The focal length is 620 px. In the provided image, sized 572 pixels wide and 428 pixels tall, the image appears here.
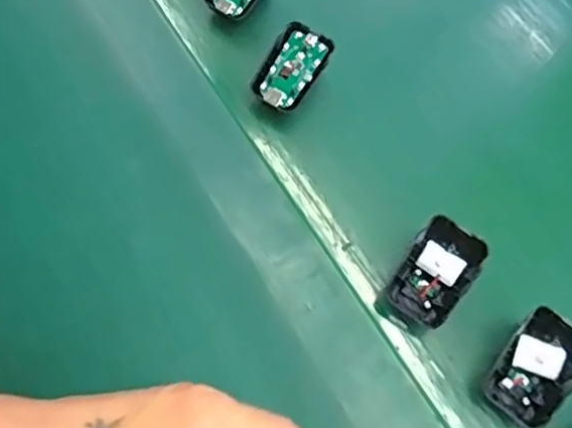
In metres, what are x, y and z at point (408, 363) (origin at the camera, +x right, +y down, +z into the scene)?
(0.080, 0.097, 0.435)

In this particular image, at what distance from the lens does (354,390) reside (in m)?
0.423

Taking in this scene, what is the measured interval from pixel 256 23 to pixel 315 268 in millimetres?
227

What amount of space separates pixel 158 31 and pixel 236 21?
0.068m

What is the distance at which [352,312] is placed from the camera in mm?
434

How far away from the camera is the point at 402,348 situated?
43.8 cm

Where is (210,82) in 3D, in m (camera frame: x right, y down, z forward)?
(-0.062, -0.109, 0.498)

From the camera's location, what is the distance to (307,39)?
0.480 meters

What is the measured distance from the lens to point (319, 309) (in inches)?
17.07

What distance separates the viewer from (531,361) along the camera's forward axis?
1.400ft

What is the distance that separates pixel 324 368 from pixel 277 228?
0.098 metres

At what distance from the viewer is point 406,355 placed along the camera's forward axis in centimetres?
43.7

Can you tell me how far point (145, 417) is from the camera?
28.2 centimetres

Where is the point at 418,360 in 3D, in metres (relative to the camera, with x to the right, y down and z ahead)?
(0.087, 0.096, 0.438)

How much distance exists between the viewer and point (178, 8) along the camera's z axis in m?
0.519

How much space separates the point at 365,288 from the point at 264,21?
0.246m
